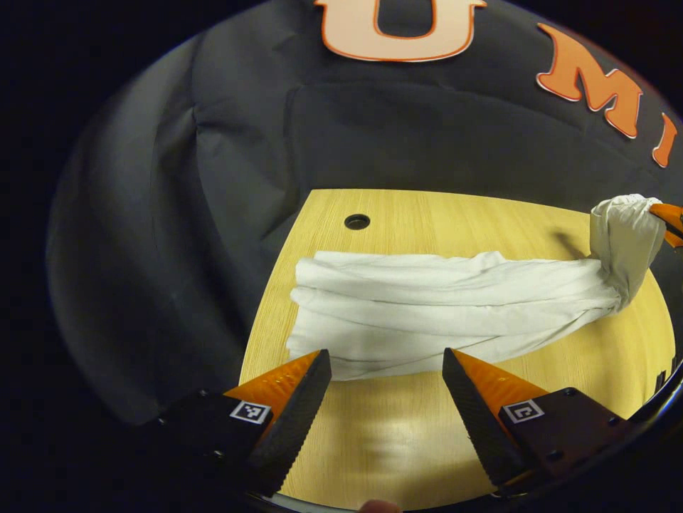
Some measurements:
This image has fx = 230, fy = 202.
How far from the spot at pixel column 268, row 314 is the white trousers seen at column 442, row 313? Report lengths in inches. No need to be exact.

11

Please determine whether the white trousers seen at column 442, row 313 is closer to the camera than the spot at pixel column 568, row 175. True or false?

true

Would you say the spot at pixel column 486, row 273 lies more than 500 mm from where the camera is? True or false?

false

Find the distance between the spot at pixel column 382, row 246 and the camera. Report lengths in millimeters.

426

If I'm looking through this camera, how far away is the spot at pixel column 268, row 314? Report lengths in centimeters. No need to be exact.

35

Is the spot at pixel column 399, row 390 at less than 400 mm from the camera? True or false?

true

